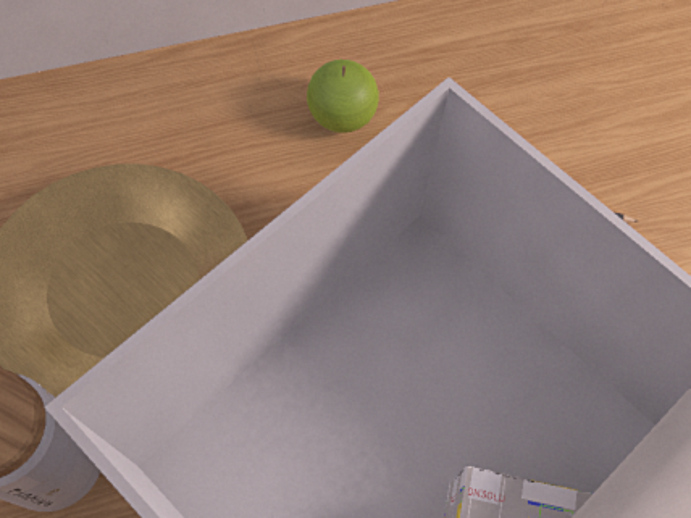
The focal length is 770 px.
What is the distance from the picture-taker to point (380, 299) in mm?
597

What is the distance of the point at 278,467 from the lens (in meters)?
0.541

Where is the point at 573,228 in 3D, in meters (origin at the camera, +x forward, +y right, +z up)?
(0.473, 0.143, 0.019)

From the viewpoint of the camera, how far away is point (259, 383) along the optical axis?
56.6cm

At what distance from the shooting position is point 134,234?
615 millimetres

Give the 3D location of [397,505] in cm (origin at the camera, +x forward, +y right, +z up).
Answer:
(53.0, 3.7, -17.4)

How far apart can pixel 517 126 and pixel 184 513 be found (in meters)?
0.419

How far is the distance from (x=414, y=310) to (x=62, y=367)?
0.857ft

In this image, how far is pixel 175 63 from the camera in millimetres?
691

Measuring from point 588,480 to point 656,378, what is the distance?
0.297ft

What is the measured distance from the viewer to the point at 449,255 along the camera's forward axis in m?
0.614

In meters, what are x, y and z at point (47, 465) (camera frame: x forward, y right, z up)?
(0.450, -0.172, -0.120)

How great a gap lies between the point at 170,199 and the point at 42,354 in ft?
0.494

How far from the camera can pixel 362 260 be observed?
59.7 cm

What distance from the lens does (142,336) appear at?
405 millimetres

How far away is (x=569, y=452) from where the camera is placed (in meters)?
0.548
